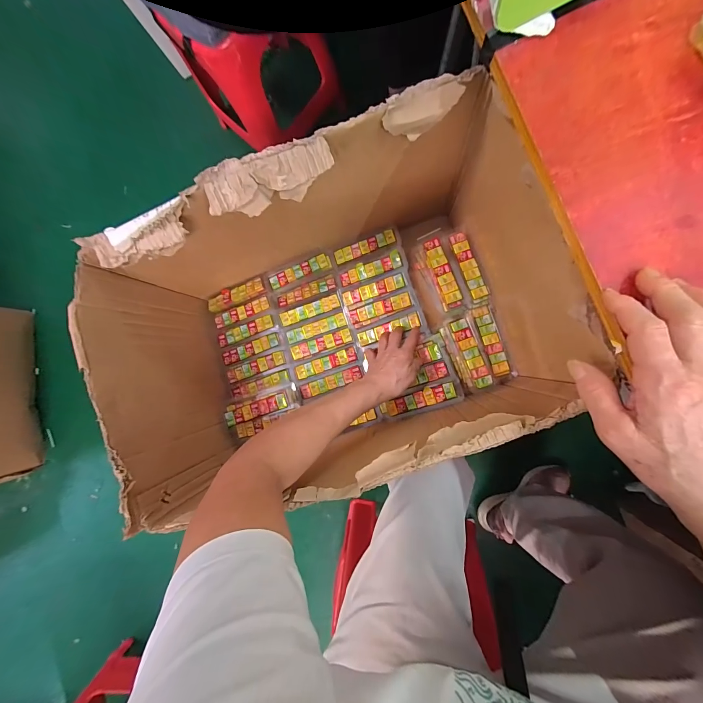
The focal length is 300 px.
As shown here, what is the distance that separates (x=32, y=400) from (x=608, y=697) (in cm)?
169.5

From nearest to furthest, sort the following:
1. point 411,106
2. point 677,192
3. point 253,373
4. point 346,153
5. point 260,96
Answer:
point 677,192 → point 411,106 → point 346,153 → point 253,373 → point 260,96

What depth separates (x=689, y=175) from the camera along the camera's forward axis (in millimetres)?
226

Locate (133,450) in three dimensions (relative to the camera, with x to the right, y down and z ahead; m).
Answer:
(-0.284, 0.129, 0.398)

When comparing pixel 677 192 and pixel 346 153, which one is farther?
pixel 346 153

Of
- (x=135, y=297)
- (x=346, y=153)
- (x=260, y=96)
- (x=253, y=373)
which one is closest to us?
(x=346, y=153)

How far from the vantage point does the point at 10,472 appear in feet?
3.694

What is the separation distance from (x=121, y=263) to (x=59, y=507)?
137.6 cm

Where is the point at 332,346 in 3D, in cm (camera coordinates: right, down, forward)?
(-3.7, -0.9, 58.7)

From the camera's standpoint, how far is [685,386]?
183 millimetres

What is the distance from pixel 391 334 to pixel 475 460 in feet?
2.013

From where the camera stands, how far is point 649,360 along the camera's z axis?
19.5 cm

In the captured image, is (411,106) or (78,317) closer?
(411,106)

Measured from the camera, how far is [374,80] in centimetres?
80.0

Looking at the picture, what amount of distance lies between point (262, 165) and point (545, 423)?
1.287 feet

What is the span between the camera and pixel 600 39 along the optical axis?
23.9 cm

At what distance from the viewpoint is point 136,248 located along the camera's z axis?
1.221ft

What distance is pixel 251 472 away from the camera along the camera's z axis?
0.285m

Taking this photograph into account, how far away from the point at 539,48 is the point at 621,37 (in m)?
0.059

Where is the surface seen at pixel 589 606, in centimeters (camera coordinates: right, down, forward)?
(34.6, 37.0, 44.2)

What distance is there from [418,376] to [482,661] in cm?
38.2

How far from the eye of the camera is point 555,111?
0.793 feet

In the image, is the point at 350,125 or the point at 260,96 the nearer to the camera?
the point at 350,125
